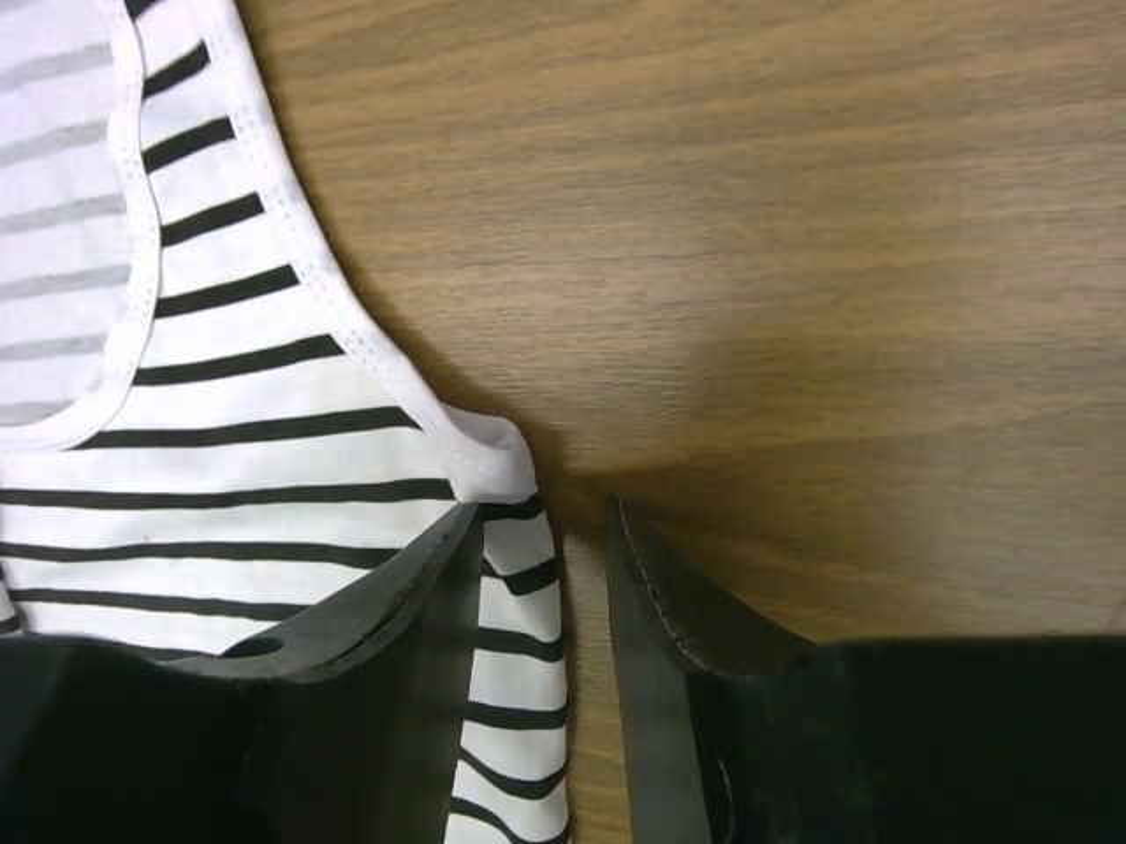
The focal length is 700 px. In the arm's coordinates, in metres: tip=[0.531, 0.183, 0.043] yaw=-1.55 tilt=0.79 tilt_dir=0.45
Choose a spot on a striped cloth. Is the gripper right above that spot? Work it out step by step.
Striped cloth: pixel (224, 447)
Spot straight below the gripper: (547, 513)
Error right in the image ~ -0.092 m
Error up in the image ~ 0.009 m
Image right, in the arm's axes = (cos(yaw), sin(yaw)) = (cos(-1.55), sin(-1.55)) = (0.021, -1.000)
Image up, in the arm's axes = (-sin(yaw), cos(yaw)) = (1.000, 0.021)
Move = error right * image right + error up * image up = -0.092 * (0.021, -1.000) + 0.009 * (1.000, 0.021) = (0.007, 0.092) m
New position = tip + move = (0.531, 0.183) + (0.007, 0.092) = (0.538, 0.275) m
Length of the move = sqrt(0.007**2 + 0.092**2) = 0.092 m
Lined up (within 0.02 m)? 0.092 >= 0.02, so no
